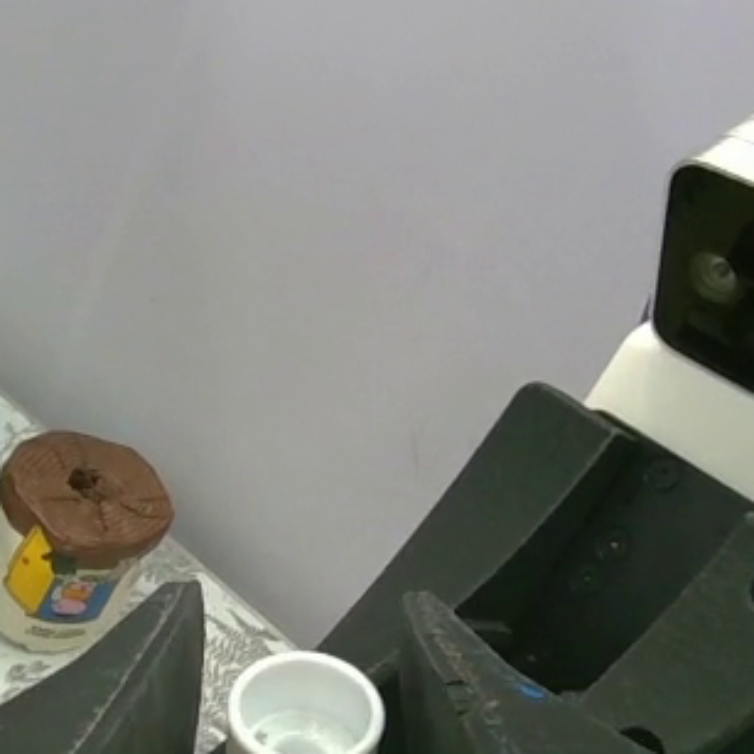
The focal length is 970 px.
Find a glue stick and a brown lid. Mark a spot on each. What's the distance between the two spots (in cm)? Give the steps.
Glue stick: pixel (308, 718), depth ≈ 12.2 cm
Brown lid: pixel (94, 497), depth ≈ 64.1 cm
Gap in the image plane ≈ 14.4 cm
Depth gap = 64.1 - 12.2 = 51.9 cm
Straight-line distance = √(gap in the image plane² + depth gap²) = √(14.4² + 51.9²) = 53.9 cm
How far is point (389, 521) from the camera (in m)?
0.732
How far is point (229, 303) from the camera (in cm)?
73.6
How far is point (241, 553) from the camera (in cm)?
81.8
